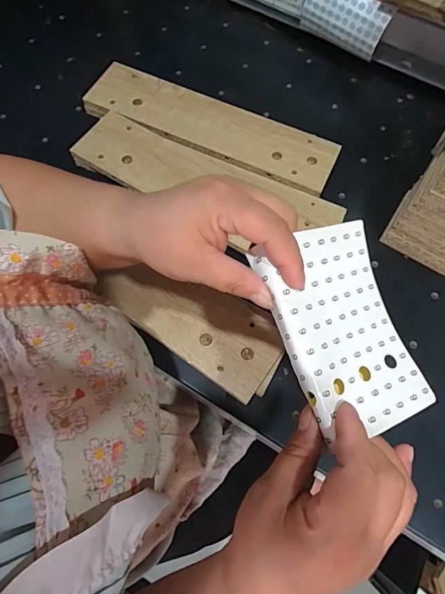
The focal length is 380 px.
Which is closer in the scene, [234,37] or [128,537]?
[128,537]

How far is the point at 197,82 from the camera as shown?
636 mm

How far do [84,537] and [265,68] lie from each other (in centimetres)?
69.6

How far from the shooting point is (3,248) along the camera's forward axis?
251 mm

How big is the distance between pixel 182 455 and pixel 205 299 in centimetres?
17.6

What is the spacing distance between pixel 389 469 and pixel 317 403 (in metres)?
0.049

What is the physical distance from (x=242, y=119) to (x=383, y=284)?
0.312m

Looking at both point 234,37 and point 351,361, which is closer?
point 351,361

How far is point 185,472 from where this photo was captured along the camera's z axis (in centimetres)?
42.4

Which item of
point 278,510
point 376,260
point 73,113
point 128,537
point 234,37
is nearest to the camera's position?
point 278,510

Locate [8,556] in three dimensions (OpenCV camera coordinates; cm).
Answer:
(-10.6, 12.9, 19.1)

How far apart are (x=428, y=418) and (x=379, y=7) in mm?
562

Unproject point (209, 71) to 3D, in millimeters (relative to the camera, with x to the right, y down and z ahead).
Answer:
(-22, -382, 645)

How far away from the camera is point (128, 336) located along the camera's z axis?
32.1cm

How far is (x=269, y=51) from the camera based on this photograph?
0.659 m

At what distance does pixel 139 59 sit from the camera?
647 millimetres

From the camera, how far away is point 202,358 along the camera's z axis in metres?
0.426

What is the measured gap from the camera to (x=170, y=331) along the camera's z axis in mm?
435

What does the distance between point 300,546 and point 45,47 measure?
2.598 feet

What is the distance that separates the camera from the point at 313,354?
0.761ft

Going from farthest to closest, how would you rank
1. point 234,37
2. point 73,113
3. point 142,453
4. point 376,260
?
point 234,37
point 73,113
point 376,260
point 142,453

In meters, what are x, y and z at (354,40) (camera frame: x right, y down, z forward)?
(0.203, -0.394, 0.587)

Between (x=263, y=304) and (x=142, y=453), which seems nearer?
(x=263, y=304)
